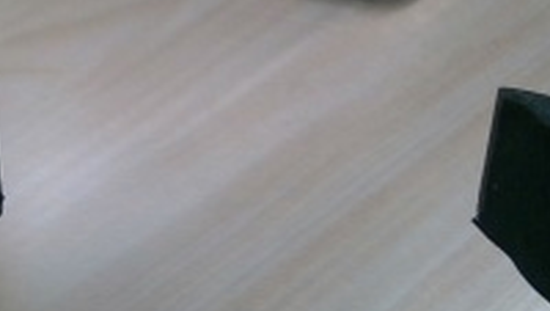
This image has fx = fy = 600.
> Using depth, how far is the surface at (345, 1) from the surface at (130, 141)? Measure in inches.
4.0 inches.
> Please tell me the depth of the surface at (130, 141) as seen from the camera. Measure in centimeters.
19.6 centimeters.
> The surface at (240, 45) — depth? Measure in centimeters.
21.9 centimeters.
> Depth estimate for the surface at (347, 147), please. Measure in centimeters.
20.5 centimeters.
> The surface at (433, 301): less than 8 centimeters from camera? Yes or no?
No.
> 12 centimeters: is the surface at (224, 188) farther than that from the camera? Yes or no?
Yes.
